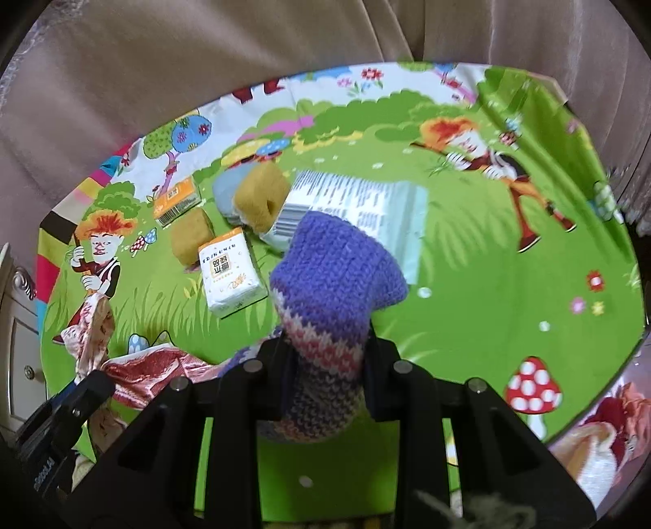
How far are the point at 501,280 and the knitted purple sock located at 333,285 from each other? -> 176 mm
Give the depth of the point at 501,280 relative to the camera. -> 181 mm
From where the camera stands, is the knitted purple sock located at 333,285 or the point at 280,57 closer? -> the knitted purple sock located at 333,285
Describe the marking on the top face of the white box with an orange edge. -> A square black-and-white code
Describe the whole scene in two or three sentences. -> A black gripper holds a knitted item above a round, mostly green mat printed with cartoon characters, trees and flowers. Small boxes, a plastic packet and a few soft-looking lumps lie on the mat. Grey-brown fabric is visible behind it, and a pale cabinet with knobs stands at the left.
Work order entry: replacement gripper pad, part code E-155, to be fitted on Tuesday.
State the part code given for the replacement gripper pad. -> E-155
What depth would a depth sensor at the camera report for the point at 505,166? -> 257 mm
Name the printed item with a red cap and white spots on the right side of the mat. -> A cartoon mushroom
